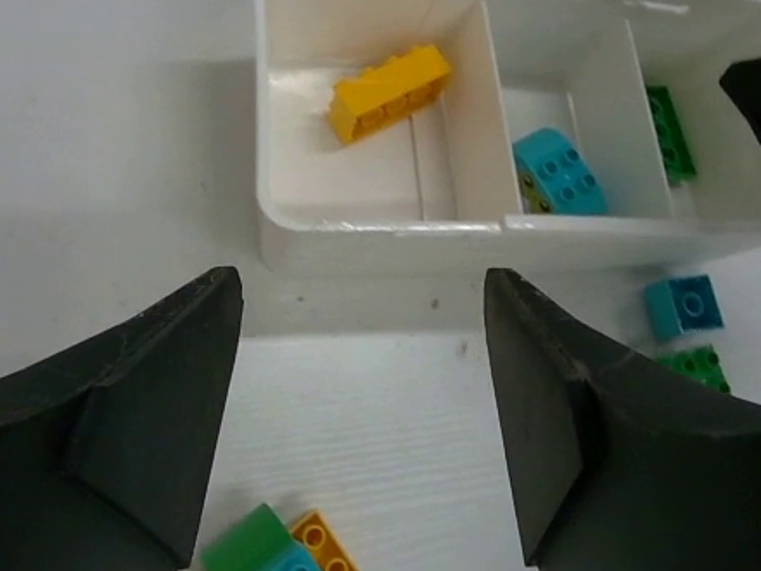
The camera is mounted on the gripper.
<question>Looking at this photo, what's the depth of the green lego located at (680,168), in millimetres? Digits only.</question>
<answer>424</answer>
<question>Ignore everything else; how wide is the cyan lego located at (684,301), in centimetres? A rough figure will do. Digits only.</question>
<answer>4</answer>
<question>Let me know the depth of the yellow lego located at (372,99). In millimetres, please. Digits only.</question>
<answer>342</answer>
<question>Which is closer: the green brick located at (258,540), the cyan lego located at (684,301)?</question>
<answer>green brick</answer>
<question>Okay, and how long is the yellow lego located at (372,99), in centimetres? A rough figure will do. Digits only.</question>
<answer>7</answer>
